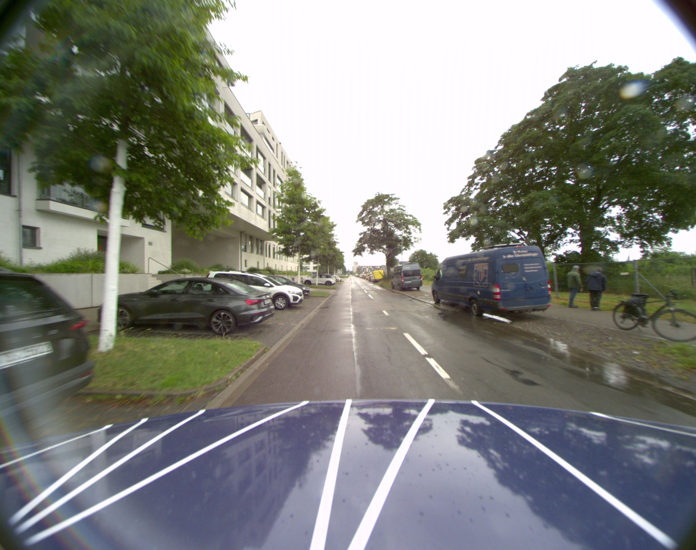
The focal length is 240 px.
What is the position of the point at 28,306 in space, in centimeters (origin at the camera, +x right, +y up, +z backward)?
(-300, -27, -229)

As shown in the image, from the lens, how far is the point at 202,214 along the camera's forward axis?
18.9ft

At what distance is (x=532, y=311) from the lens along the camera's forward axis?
8203 mm

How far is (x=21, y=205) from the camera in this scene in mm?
9263

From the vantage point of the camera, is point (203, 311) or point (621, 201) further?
point (621, 201)

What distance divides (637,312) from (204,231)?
36.9 feet

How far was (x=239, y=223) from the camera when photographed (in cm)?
2427

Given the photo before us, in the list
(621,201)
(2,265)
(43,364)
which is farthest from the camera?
(621,201)

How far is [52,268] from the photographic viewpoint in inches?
355

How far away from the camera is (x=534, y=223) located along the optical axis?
18.3 meters

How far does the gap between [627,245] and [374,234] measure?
23.3 meters

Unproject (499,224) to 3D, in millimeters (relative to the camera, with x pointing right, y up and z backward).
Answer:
(12010, 4203, -19491)

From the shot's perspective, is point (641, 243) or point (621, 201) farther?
point (641, 243)

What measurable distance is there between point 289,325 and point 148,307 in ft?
12.7

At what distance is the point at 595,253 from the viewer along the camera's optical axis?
52.3ft

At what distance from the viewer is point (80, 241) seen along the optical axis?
11276mm

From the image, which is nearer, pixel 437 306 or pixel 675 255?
pixel 437 306

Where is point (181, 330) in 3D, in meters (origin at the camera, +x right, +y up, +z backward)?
(-4.21, -1.31, -6.12)

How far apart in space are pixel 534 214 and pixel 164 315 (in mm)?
21333

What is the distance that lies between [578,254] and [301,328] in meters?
22.6

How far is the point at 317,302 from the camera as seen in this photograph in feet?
50.6

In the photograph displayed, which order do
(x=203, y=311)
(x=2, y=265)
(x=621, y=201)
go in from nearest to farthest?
1. (x=203, y=311)
2. (x=2, y=265)
3. (x=621, y=201)

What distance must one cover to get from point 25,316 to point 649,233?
2568 cm
